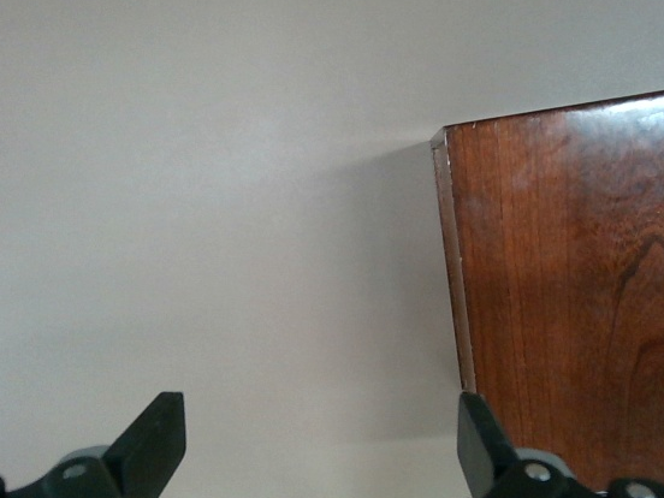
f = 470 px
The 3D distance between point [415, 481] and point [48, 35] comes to 803 mm.
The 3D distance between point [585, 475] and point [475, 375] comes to 134 mm.
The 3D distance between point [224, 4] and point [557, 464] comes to 632 mm.
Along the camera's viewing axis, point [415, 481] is 667 mm out.
